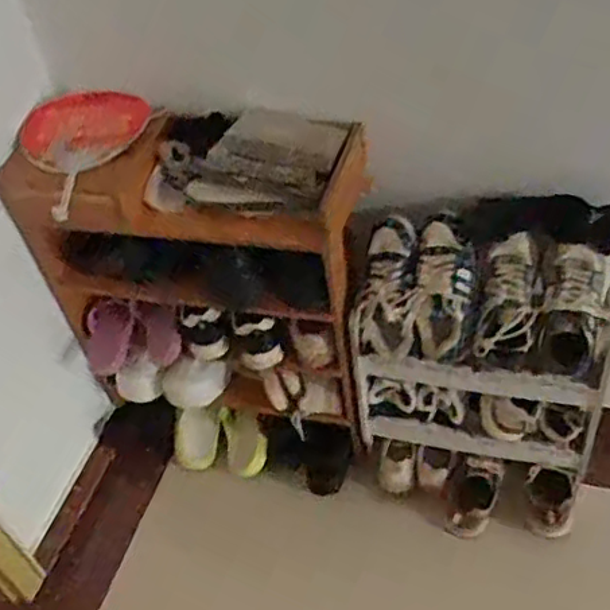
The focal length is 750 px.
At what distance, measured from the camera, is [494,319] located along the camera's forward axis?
46.93 inches

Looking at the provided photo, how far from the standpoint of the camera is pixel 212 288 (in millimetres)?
1326

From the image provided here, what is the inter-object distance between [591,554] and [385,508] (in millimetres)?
402

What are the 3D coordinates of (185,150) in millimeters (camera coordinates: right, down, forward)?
(-196, -254, 1237)

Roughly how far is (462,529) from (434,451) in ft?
0.513

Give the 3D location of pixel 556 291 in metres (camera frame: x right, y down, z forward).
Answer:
(0.395, -0.021, 1.179)

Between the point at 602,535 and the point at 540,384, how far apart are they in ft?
1.242

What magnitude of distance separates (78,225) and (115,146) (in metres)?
0.146

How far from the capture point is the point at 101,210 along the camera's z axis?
1.246 m

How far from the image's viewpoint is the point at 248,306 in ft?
4.377

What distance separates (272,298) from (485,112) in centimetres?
47.3

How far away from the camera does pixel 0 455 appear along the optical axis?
153.5 centimetres

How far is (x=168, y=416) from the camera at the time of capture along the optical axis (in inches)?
62.97

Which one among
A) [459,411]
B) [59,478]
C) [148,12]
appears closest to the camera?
[148,12]

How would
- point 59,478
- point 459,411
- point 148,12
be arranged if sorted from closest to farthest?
1. point 148,12
2. point 459,411
3. point 59,478

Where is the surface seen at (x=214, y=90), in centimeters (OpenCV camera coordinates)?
(-14.6, -34.7, 122.4)

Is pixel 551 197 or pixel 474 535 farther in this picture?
pixel 474 535

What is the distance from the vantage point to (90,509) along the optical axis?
5.285ft

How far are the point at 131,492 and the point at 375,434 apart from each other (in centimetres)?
55.2

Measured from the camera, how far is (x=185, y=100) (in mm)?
1320

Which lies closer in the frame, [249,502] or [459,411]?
[459,411]

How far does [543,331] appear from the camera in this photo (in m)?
1.181

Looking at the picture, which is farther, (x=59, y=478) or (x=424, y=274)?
(x=59, y=478)
